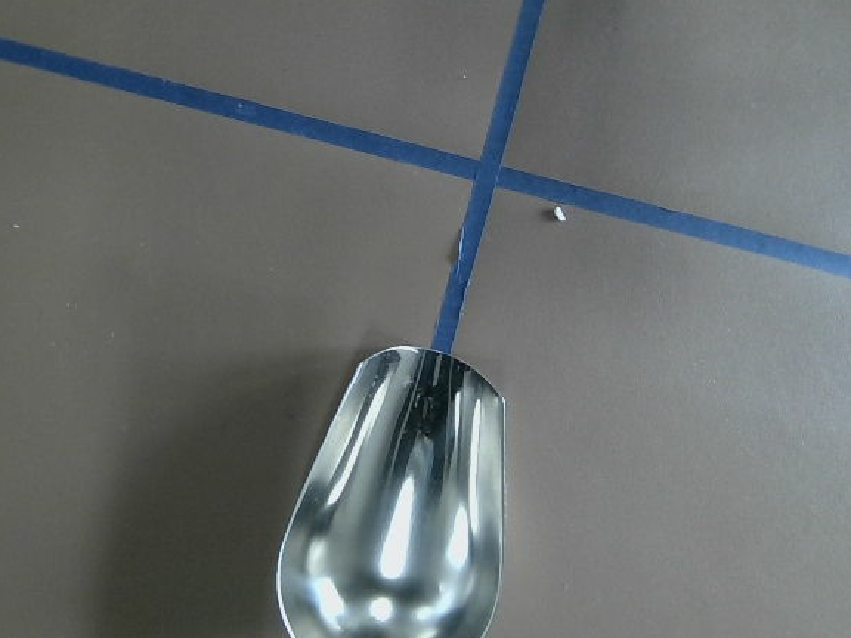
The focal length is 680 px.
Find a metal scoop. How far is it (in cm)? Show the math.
Position in the image: (393, 541)
Opposite edges: (295, 511), (501, 517)
Size in pixels = sqrt((501 - 295)^2 + (517 - 511)^2) = 206 px
True size ≈ 9.6 cm
Depth = focal length * true size / size in pixels = 680 * 9.6 / 206 = 31.7 cm
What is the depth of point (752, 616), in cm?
34.1
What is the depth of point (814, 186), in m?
0.334
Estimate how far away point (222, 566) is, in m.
0.337
